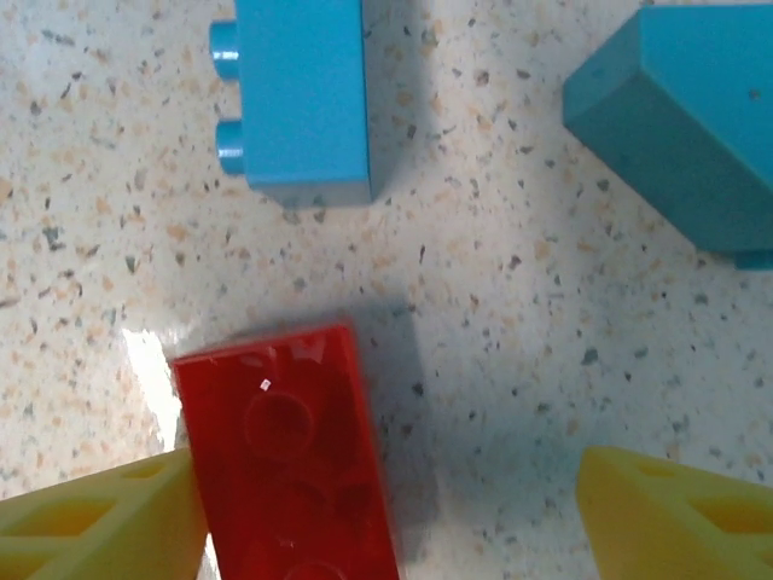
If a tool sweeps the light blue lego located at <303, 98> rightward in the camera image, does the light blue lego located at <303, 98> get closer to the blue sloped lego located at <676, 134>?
yes
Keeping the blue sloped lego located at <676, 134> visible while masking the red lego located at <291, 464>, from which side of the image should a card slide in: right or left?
left
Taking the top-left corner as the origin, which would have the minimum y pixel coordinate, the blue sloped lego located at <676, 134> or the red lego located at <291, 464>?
the blue sloped lego
